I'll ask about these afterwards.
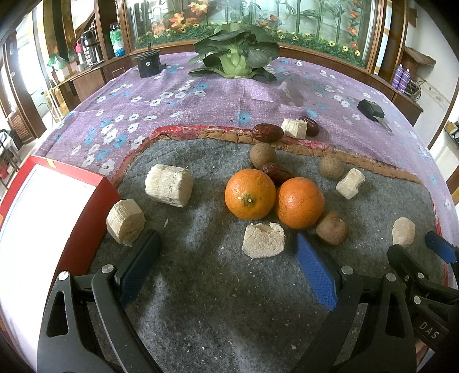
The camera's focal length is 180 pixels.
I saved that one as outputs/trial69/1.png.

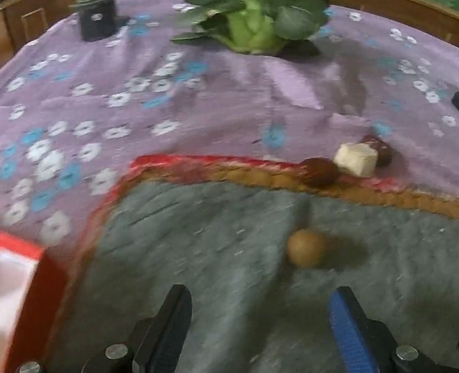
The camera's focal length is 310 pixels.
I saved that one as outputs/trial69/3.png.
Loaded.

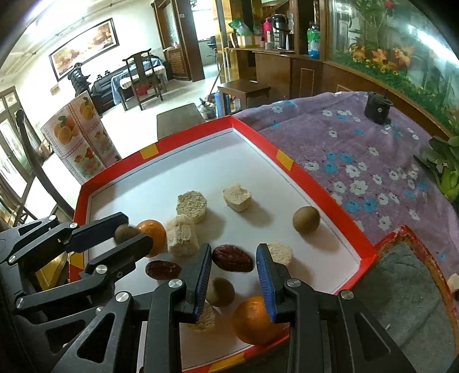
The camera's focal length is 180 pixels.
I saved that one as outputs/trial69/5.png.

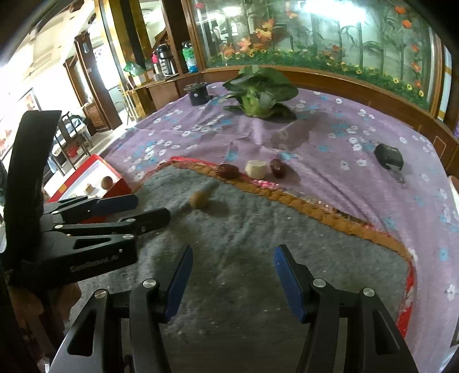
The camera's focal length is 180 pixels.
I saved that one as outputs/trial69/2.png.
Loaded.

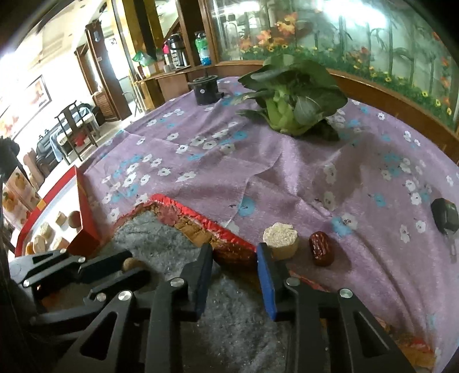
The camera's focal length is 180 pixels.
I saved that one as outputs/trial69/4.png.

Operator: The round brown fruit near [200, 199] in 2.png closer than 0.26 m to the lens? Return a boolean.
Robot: True
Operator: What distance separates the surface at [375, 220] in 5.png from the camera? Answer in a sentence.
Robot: From where the picture was taken, the surface at [375, 220] in 5.png is about 0.148 m away.
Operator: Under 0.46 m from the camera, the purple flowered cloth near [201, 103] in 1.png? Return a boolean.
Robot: True
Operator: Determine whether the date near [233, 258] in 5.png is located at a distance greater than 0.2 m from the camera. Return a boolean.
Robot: False
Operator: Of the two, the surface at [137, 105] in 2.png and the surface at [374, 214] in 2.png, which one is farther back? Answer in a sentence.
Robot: From the camera's viewpoint, the farther of the surface at [137, 105] in 2.png and the surface at [374, 214] in 2.png is the surface at [137, 105] in 2.png.
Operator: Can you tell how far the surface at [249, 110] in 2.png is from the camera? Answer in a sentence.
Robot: The estimated depth of the surface at [249, 110] in 2.png from the camera is 0.331 m.
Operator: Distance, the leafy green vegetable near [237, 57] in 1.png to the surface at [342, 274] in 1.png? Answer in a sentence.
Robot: The Euclidean distance from the leafy green vegetable near [237, 57] in 1.png to the surface at [342, 274] in 1.png measures 0.322 m.
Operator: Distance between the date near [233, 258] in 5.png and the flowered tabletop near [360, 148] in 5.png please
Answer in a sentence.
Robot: The distance from the date near [233, 258] in 5.png to the flowered tabletop near [360, 148] in 5.png is 0.265 m.
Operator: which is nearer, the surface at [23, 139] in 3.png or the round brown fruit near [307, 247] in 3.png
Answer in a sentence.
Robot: Looking at the surface at [23, 139] in 3.png and the round brown fruit near [307, 247] in 3.png, what sits nearer the lens is the round brown fruit near [307, 247] in 3.png.
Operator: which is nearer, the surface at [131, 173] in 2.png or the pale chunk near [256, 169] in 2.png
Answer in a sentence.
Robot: Measured from the camera, the closer of the surface at [131, 173] in 2.png and the pale chunk near [256, 169] in 2.png is the pale chunk near [256, 169] in 2.png.
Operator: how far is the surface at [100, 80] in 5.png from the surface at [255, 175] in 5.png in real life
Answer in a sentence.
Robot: In the real scene, the surface at [255, 175] in 5.png and the surface at [100, 80] in 5.png are separated by 4.757 m, point to point.
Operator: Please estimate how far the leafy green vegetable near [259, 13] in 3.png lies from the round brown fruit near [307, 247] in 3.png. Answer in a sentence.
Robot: A string stretched from the leafy green vegetable near [259, 13] in 3.png to the round brown fruit near [307, 247] in 3.png would measure 0.246 m.
